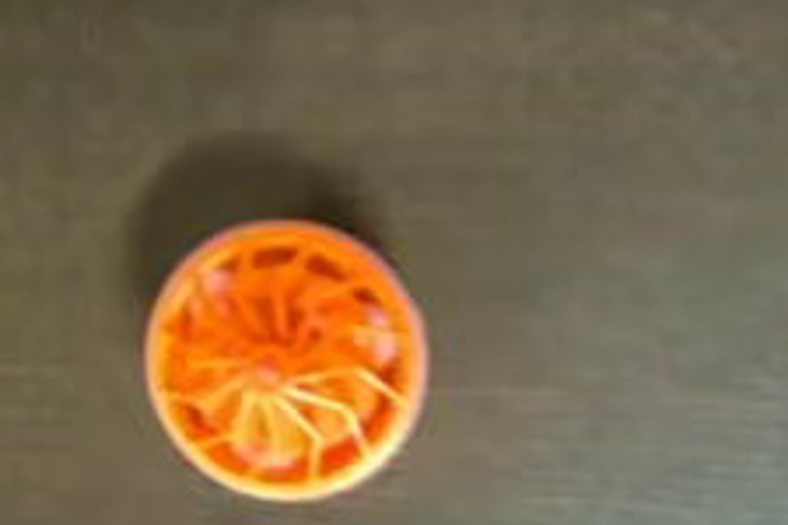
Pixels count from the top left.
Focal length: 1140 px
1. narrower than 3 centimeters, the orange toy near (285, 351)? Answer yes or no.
No.
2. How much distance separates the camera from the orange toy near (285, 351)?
About 20.9 centimeters.
